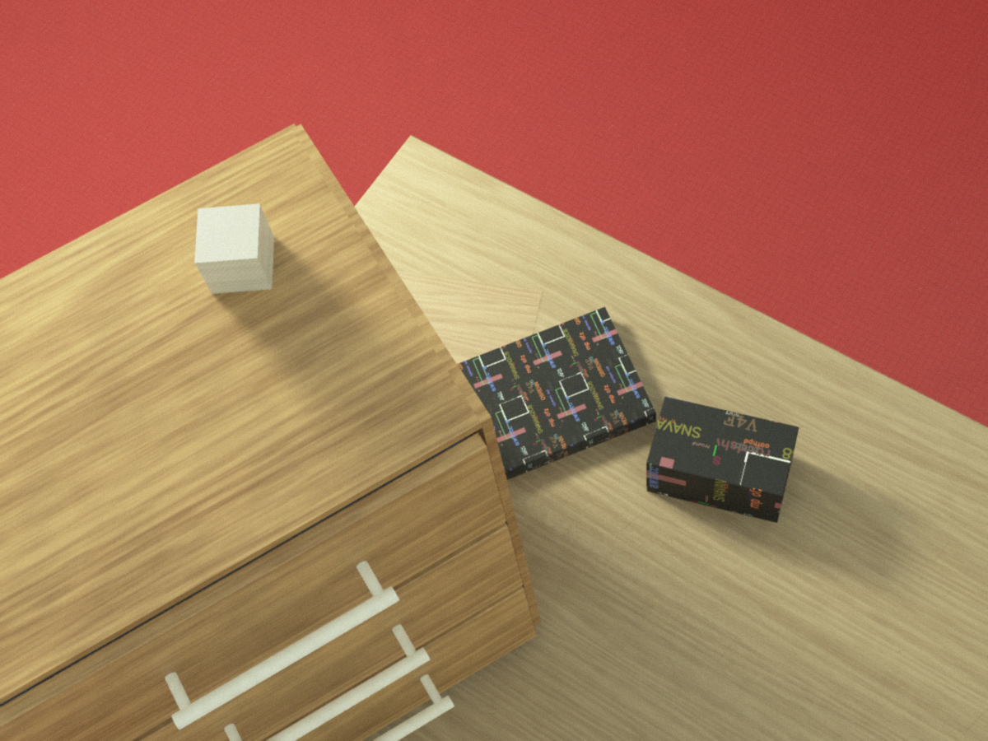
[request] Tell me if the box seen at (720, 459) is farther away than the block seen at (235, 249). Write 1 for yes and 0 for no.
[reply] 1
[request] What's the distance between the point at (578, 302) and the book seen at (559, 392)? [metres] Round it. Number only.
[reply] 0.1
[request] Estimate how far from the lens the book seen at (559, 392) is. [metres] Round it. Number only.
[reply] 1.4
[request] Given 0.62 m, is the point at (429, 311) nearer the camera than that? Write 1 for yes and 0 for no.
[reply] 0
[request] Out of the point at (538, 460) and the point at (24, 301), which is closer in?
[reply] point at (24, 301)
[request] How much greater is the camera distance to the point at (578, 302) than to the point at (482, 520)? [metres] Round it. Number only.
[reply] 0.5
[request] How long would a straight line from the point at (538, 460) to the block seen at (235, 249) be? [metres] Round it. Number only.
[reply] 0.5
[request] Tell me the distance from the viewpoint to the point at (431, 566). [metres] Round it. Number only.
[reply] 1.1
